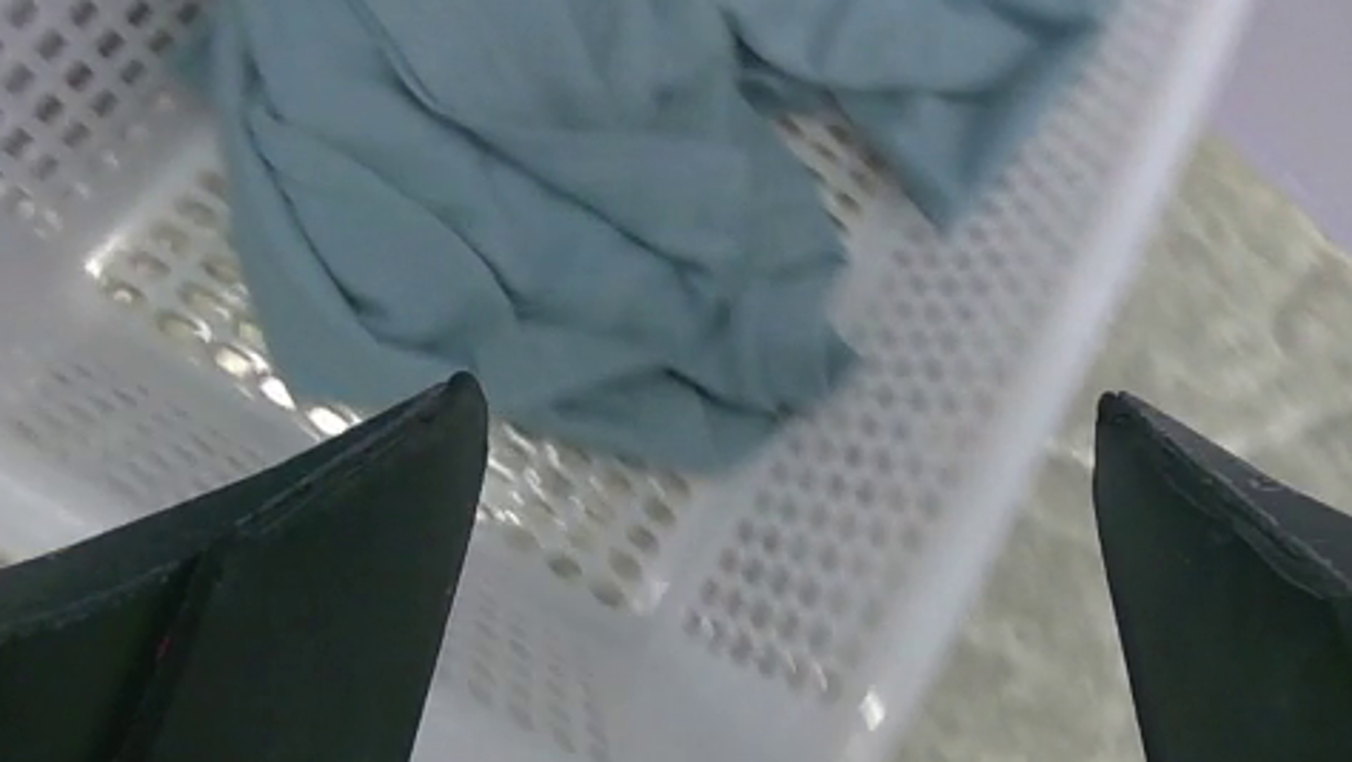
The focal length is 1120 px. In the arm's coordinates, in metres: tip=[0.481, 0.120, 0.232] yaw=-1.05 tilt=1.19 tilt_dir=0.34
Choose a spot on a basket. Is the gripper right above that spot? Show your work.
Basket: at (691, 666)
Spot straight below the gripper: (518, 506)
Error right in the picture ≈ 0.045 m
Error up in the picture ≈ -0.043 m
Picture right, in the arm's axes = (cos(yaw), sin(yaw)) = (cos(-1.05), sin(-1.05)) = (0.498, -0.867)
Picture up, in the arm's axes = (-sin(yaw), cos(yaw)) = (0.867, 0.498)
Move = error right × picture right + error up × picture up = 0.045 × (0.498, -0.867) + (-0.043) × (0.867, 0.498) = (-0.015, -0.060) m
New position = tip + move = (0.481, 0.120) + (-0.015, -0.060) = (0.466, 0.060) m
Length of the move = √((-0.015)² + (-0.060)²) = 0.062 m
Lined up (within 0.02 m)? 0.062 ≥ 0.02, so no
